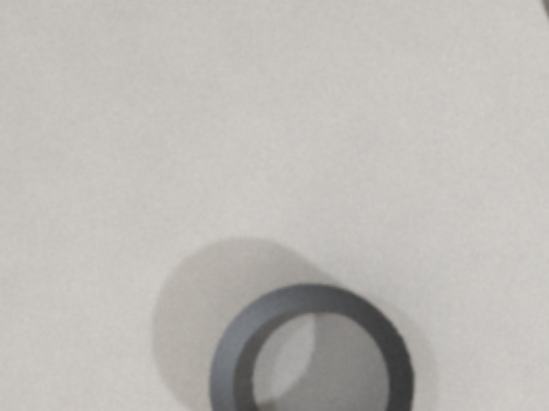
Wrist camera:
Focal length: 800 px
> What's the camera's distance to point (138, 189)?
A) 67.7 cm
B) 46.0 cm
B
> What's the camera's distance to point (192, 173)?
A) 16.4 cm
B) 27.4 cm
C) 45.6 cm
C
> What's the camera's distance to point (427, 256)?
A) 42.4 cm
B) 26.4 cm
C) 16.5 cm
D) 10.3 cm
A
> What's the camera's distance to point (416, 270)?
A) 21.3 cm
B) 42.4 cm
B
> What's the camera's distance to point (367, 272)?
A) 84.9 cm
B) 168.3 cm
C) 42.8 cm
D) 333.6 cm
C
